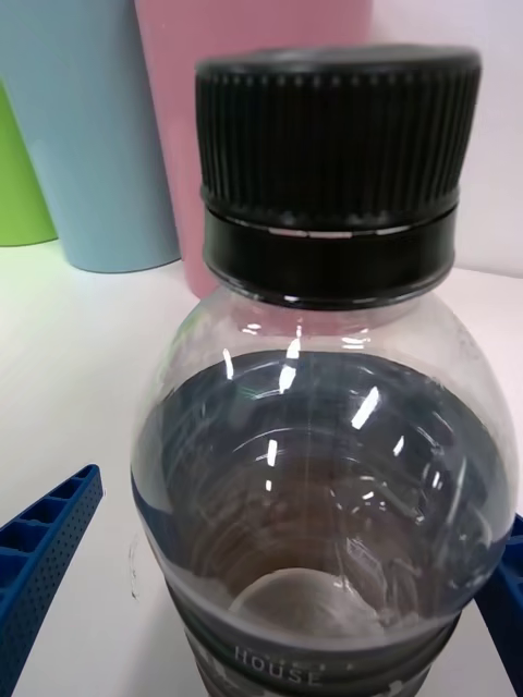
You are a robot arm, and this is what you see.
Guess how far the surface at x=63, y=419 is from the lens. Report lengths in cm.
26.3 cm
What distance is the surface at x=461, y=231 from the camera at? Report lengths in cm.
38.5 cm
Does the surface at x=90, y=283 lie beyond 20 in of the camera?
nope
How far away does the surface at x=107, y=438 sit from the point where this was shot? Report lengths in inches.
9.8 in
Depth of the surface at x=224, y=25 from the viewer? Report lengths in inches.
9.2 in
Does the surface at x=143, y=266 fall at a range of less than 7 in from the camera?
nope
